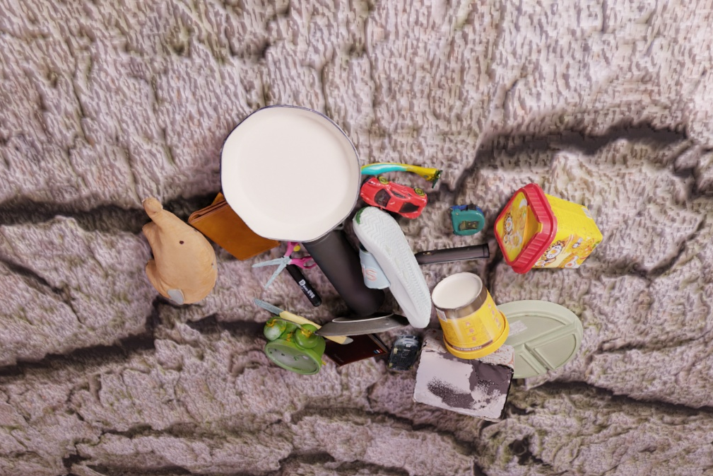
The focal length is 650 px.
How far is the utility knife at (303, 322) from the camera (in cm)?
124.8
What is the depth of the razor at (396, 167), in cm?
98.3
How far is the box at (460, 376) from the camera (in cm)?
127.0
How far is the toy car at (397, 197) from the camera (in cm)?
101.8
